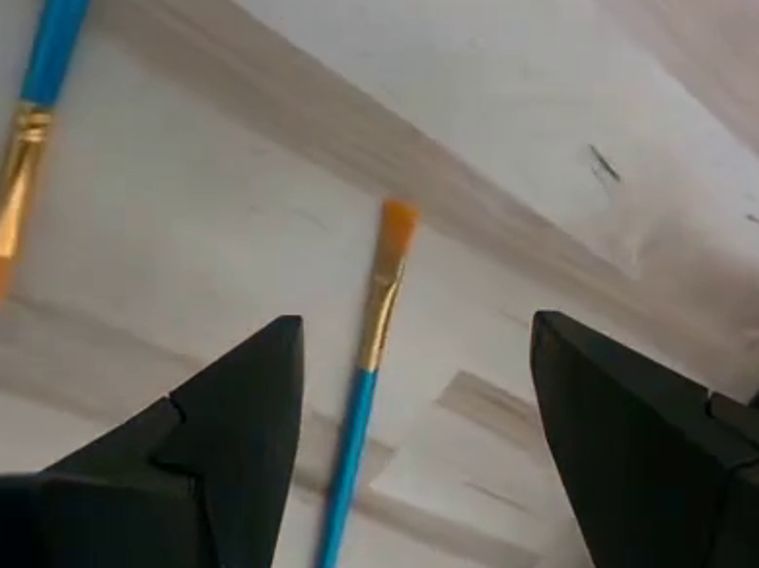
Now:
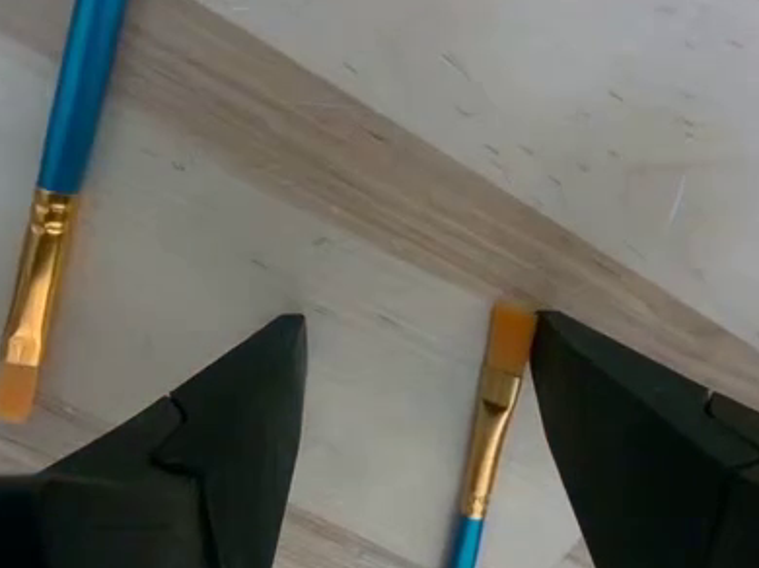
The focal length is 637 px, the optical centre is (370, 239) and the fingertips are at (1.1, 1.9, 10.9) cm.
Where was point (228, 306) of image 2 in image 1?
[178, 204]
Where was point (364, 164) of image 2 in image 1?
[290, 92]
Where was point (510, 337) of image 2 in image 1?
[397, 228]
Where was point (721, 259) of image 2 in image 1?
[544, 169]
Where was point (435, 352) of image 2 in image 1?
[338, 238]
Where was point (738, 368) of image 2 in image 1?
[557, 249]
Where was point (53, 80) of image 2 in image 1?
[35, 10]
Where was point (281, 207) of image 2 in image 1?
[223, 123]
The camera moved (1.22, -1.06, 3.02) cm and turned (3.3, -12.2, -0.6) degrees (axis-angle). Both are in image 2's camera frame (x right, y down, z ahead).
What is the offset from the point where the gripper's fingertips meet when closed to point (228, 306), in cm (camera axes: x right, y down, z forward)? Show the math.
Match in image 1: (178, 204)
Lens distortion: small
Corrected for the turn = (178, 204) rotated by (-3.3, 12.2, 0.6) degrees = (319, 240)
Parallax in x = 319 - 228 = 91 px
Pixels from centre = 319 - 370 = -51 px
Depth = (focal length · move right - pixels from centre · move ahead) / parallax = (637 · 1.22 - (-51) · 3.02) / 91 = (777.14 - (-154.02)) / 91 = 931.16 / 91 = 10.2 cm
Right of the camera = (x - centre x) · depth / focal length = (228 - 370) · 10.2 / 637 = -2.3 cm
Down from the camera = (y - centre y) · depth / focal length = (306 - 239) · 10.2 / 637 = 1.1 cm
Offset = (right, down, depth) - fingertips = (-2.3, 1.1, 10.2) - (1.1, 1.9, 10.9) = (-3.4, -0.8, -0.7) cm
Would closing now pinch that exact spot? maybe
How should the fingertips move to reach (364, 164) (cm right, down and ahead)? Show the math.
Match in image 1: (290, 92)
Lens distortion: small
Corrected for the turn = (290, 92) rotated by (-3.3, 12.2, 0.6) degrees = (428, 131)
Parallax in x = 428 - 364 = 64 px
Pixels from centre = 428 - 370 = 58 px
Depth = (focal length · move right - pixels from centre · move ahead) / parallax = (637 · 1.22 - 58 · 3.02) / 64 = (777.14 - 175.16) / 64 = 601.98 / 64 = 9.4 cm
Right of the camera = (x - centre x) · depth / focal length = (364 - 370) · 9.4 / 637 = -0.1 cm
Down from the camera = (y - centre y) · depth / focal length = (164 - 239) · 9.4 / 637 = -1.1 cm
Offset = (right, down, depth) - fingertips = (-0.1, -1.1, 9.4) - (1.1, 1.9, 10.9) = (-1.2, -3.0, -1.5) cm
Would closing now pinch that exact spot? no
